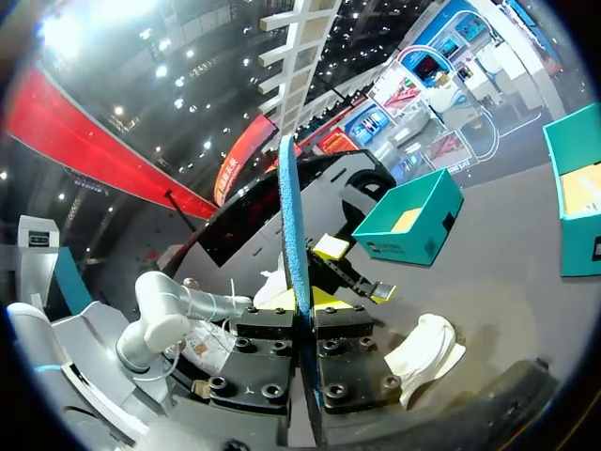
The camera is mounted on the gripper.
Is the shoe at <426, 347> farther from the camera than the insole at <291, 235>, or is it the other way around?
the shoe
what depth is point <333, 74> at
about 655.3 centimeters
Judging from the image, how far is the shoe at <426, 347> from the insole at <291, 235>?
about 31.1 centimeters
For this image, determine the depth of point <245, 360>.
about 6.2 centimeters
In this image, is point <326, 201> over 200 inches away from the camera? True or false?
false
